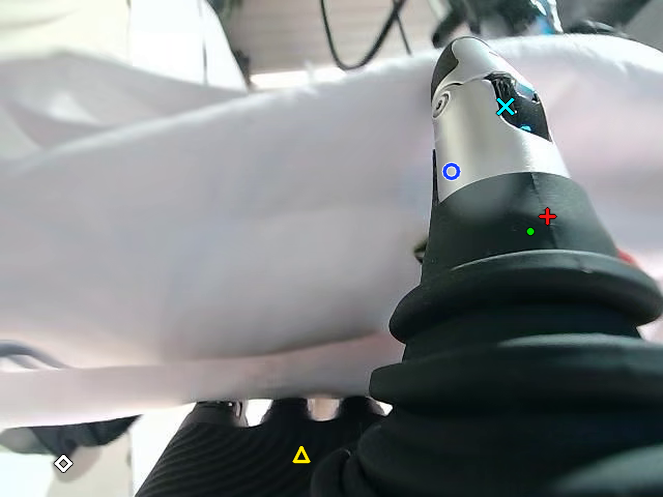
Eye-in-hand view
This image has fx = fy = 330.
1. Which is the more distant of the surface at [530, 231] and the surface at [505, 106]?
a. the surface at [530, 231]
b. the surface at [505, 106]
b
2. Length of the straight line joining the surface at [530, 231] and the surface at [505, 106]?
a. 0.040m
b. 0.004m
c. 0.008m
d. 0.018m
a
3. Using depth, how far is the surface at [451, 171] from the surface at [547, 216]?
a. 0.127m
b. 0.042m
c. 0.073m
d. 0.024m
d
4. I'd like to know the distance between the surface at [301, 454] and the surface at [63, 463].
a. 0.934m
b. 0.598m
b
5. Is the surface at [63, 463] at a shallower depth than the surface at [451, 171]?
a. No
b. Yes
a
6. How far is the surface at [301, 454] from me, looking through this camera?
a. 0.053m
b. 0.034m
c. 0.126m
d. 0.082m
d
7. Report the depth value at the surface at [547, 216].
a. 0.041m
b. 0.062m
b
